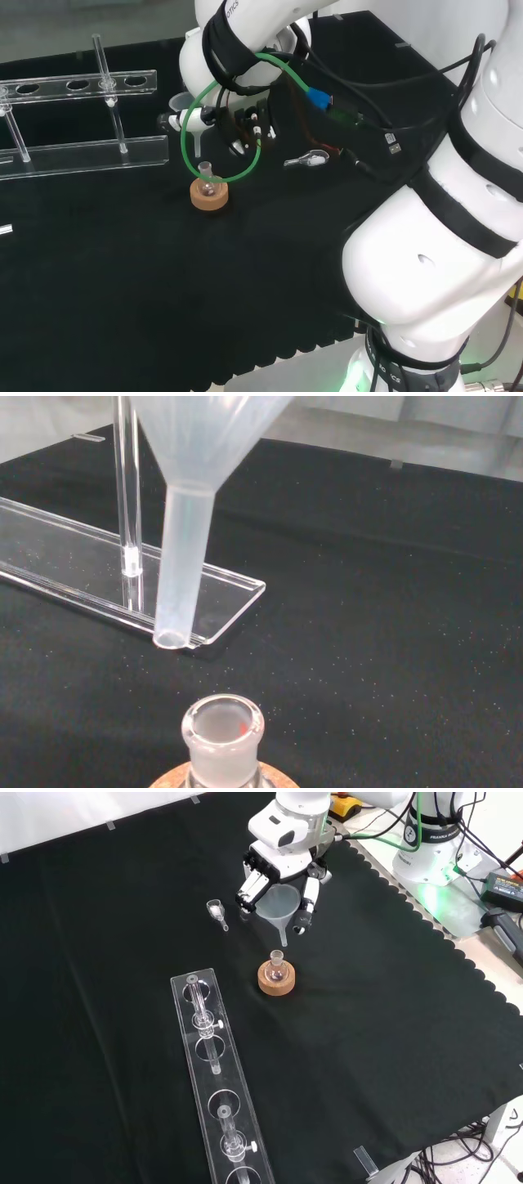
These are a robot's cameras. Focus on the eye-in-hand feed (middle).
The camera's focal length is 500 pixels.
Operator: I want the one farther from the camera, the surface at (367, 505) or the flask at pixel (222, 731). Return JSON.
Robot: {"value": "surface at (367, 505)"}
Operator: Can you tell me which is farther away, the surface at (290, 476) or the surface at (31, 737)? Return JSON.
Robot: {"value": "surface at (290, 476)"}
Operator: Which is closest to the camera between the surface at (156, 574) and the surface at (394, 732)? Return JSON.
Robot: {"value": "surface at (394, 732)"}
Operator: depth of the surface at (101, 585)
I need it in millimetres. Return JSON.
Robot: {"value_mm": 390}
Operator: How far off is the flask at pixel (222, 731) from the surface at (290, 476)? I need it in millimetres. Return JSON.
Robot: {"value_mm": 562}
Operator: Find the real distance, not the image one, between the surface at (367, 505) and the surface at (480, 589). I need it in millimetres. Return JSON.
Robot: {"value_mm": 204}
